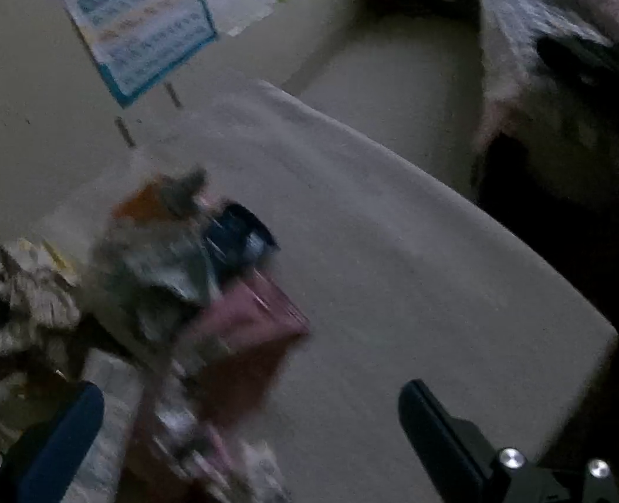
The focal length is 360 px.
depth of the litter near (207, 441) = 6 inches
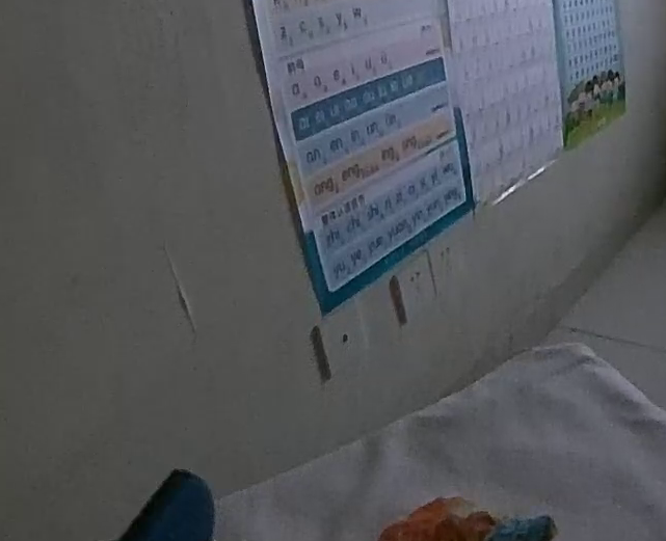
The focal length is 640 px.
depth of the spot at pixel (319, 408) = 36 inches
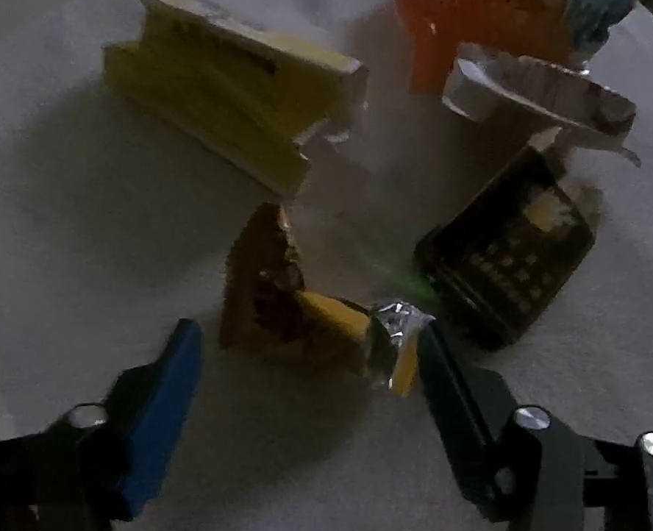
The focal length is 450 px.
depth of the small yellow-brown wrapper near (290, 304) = 5 inches
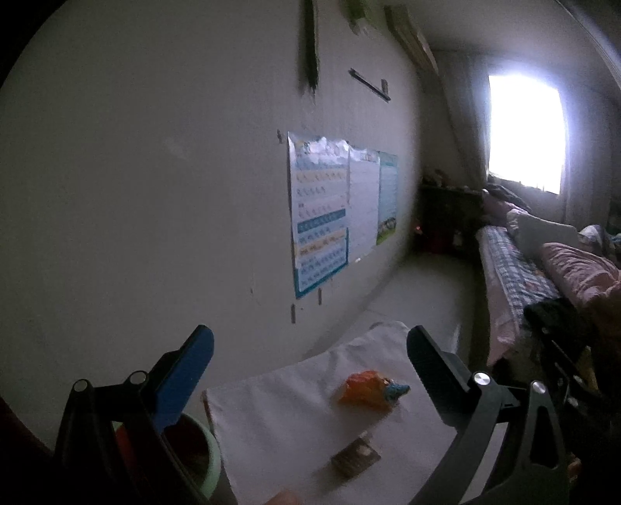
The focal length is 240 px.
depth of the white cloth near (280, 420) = 15 inches
